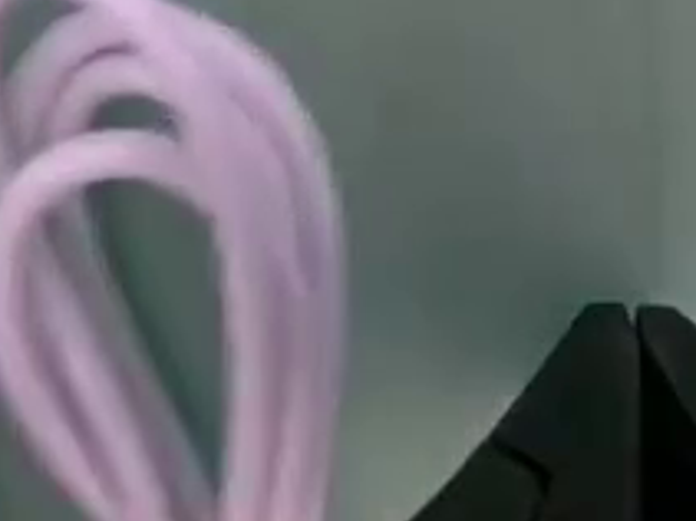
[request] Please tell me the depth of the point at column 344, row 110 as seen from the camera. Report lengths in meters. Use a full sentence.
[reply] The distance from the camera to the point at column 344, row 110 is 0.101 m.
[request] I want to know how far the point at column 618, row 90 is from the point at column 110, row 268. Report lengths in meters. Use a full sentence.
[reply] A straight line from the point at column 618, row 90 to the point at column 110, row 268 would be 0.056 m long.
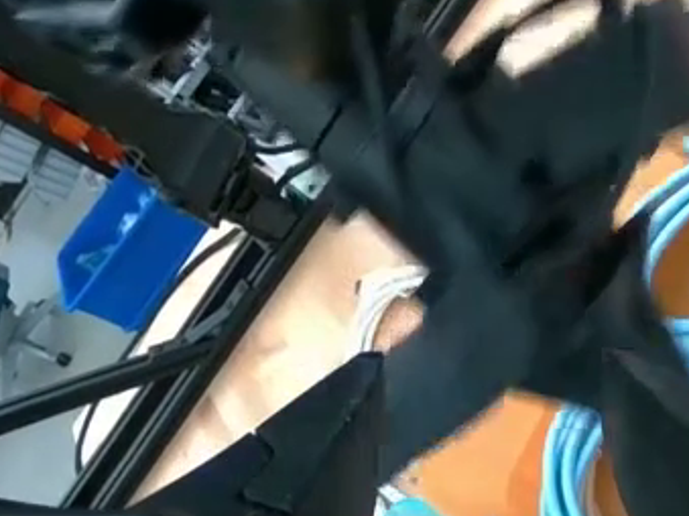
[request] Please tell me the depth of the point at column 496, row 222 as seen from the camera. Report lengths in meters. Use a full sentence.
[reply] The distance from the camera to the point at column 496, row 222 is 0.191 m.
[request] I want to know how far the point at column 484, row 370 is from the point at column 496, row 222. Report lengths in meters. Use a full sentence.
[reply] A straight line from the point at column 484, row 370 to the point at column 496, row 222 would be 0.049 m long.
